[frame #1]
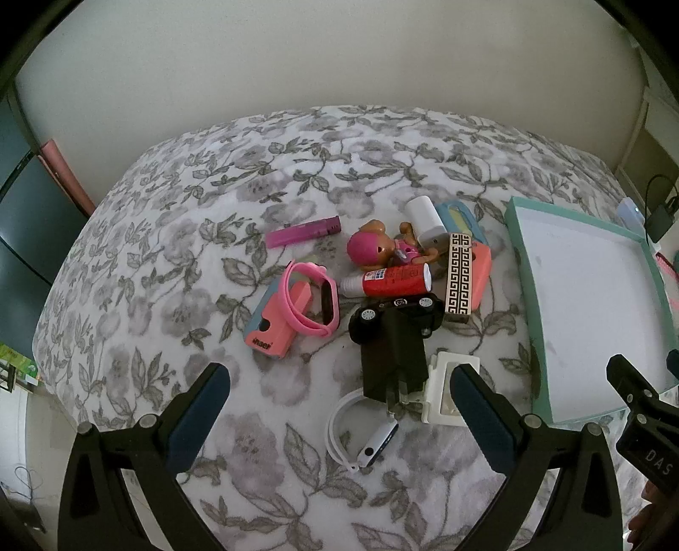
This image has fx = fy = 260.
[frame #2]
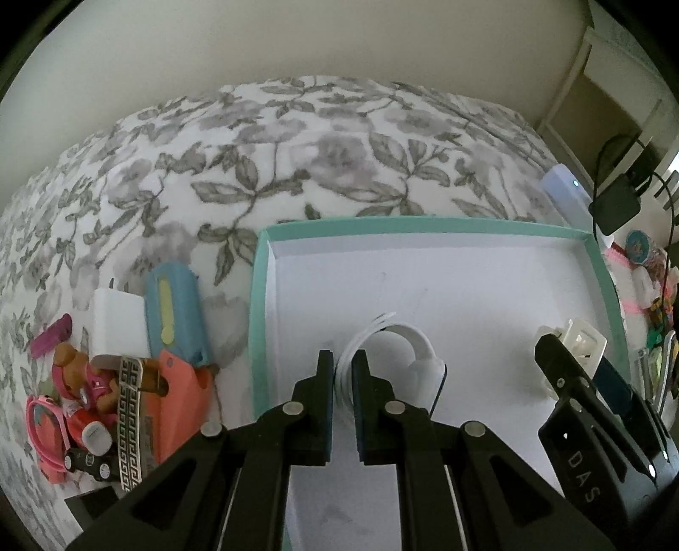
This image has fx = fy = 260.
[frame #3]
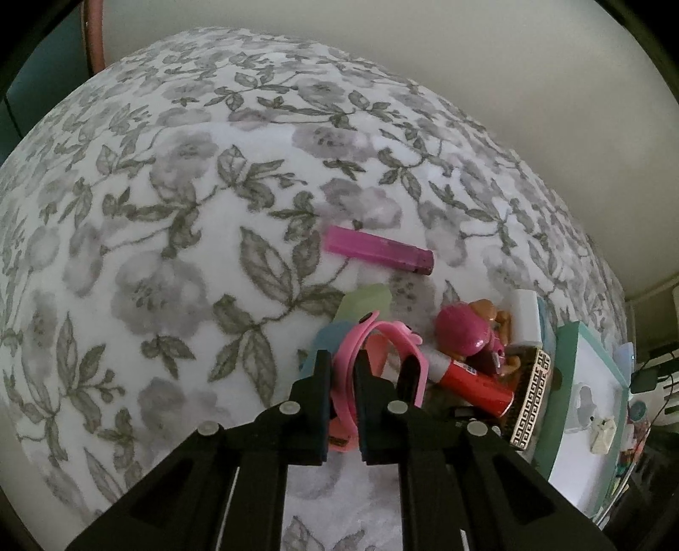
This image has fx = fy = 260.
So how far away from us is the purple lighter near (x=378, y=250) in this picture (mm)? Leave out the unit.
175
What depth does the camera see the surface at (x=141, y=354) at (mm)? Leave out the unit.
122
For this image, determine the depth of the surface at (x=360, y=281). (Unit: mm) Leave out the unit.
173
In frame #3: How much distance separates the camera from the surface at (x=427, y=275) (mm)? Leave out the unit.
187
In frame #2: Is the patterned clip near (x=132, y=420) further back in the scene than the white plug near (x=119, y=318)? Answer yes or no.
No
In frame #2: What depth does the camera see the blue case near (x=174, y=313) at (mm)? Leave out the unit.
127
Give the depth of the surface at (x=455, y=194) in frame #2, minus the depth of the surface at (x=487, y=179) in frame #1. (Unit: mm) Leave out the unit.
-88
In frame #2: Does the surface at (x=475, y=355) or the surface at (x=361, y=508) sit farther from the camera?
surface at (x=475, y=355)
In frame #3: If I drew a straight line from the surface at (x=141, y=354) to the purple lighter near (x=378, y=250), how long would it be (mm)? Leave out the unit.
169
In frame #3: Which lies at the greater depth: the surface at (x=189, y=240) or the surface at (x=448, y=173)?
surface at (x=448, y=173)
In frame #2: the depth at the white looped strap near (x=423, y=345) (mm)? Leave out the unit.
124
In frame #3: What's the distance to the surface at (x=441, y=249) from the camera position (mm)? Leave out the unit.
201
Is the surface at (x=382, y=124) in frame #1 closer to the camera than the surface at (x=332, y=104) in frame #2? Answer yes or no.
No
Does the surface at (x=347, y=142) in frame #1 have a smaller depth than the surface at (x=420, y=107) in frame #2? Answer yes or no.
No
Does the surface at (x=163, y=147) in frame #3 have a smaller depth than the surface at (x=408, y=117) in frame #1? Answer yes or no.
Yes
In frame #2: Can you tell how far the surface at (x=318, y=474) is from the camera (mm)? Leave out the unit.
113
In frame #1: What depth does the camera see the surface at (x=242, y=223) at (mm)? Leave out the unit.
290
